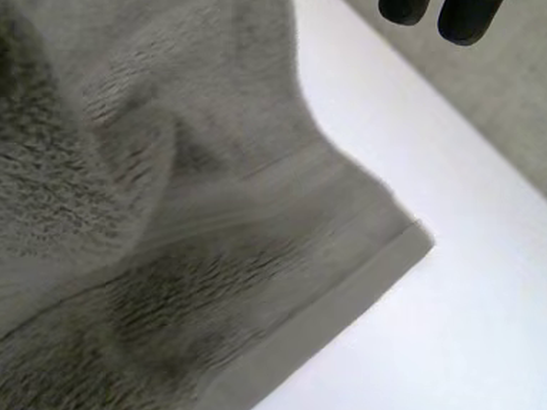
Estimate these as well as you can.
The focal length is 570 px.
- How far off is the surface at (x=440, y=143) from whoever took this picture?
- Around 56.1cm.
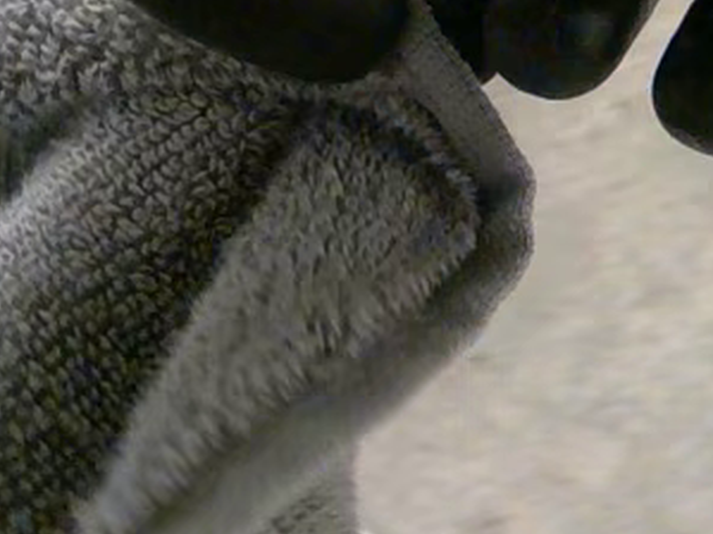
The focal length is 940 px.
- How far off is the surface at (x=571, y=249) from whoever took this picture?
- Around 67.3cm.
